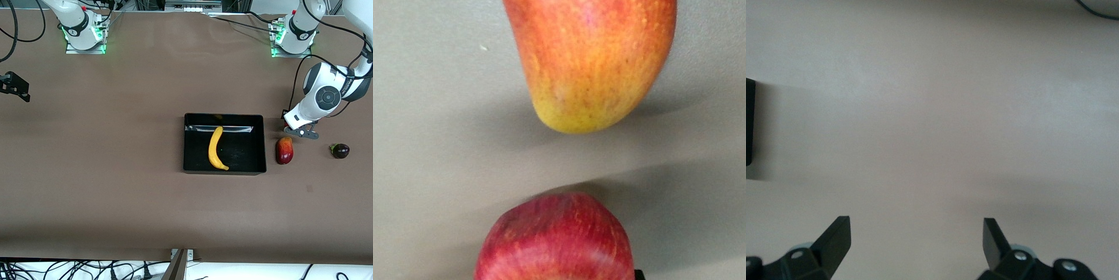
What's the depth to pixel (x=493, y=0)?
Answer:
~15.3 cm
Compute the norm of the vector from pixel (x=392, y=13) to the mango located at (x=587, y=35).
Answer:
~10.6 cm
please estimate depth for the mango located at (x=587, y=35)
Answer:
~10.3 cm
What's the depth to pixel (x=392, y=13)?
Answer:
~15.9 cm
